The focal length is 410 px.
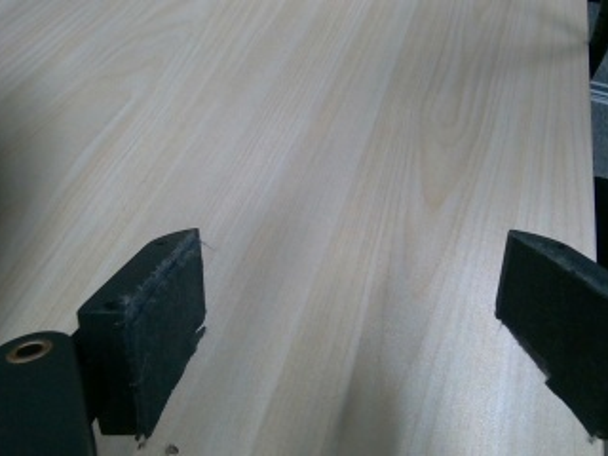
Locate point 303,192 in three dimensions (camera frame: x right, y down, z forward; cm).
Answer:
(0.0, -1.6, 18.3)

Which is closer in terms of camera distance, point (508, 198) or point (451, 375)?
point (451, 375)

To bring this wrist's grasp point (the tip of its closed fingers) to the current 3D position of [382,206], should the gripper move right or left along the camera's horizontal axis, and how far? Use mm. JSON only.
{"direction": "right", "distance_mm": 22}

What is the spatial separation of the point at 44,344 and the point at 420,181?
15.9cm

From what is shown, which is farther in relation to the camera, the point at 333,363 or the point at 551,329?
the point at 333,363

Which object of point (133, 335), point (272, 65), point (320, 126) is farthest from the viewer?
point (272, 65)

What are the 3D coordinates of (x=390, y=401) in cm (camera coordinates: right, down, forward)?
(2.9, 5.9, 13.8)

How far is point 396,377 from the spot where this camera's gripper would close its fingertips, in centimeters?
5.6

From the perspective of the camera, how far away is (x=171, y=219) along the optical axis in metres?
0.176

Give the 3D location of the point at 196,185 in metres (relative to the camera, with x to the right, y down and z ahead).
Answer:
(-0.048, -0.019, 0.186)

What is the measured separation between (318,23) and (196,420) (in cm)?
22.5

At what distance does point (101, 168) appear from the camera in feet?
0.626

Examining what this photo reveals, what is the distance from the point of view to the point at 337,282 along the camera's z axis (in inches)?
6.32

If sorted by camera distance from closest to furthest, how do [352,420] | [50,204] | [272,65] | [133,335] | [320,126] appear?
[133,335], [352,420], [50,204], [320,126], [272,65]

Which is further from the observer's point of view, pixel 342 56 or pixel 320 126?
pixel 342 56

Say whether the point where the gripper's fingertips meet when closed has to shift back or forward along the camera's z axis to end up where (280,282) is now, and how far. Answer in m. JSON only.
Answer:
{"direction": "forward", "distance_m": 0.047}

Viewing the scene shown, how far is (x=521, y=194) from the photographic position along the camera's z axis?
18.3 centimetres

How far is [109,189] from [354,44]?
0.515 feet

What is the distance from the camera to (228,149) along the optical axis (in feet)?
0.646

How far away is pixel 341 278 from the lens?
162 mm

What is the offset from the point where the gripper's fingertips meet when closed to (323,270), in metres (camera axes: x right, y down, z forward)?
(-0.005, 0.009, 0.050)

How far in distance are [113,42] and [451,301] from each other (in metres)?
0.231

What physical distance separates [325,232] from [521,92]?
140 millimetres

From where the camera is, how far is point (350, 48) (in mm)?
238

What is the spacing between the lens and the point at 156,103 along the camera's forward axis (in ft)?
0.701

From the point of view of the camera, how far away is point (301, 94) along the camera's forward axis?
218 millimetres

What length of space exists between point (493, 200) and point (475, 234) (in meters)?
0.021
